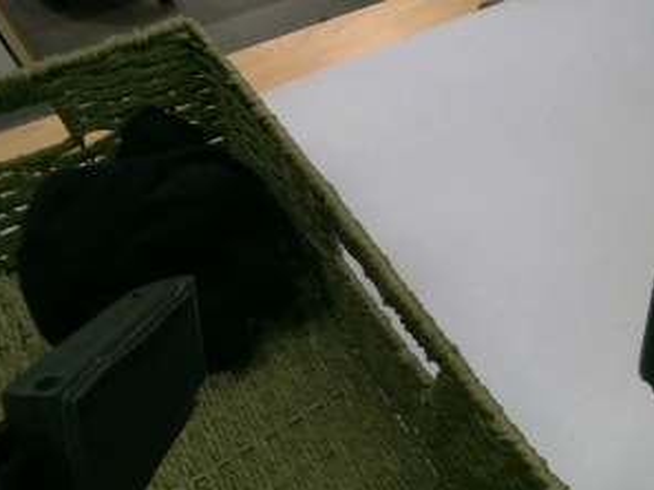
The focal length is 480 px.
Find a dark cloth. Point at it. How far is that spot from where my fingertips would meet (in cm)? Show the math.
Where the fingertips would meet: pixel (412, 296), depth ≈ 11.4 cm
Dark cloth: pixel (164, 215), depth ≈ 21.4 cm
Ahead = object depth − fingertip depth = 21.4 − 11.4 = 10.0 cm
Right of the fingertips ≈ -10.2 cm
Down from the fingertips ≈ -3.0 cm
Distance = √(ahead² + right² + down²) = √(10.0² + (-10.2)² + (-3.0)²) = 14.6 cm
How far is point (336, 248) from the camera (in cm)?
22.8
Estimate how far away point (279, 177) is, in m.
0.244
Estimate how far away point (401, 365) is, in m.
0.212
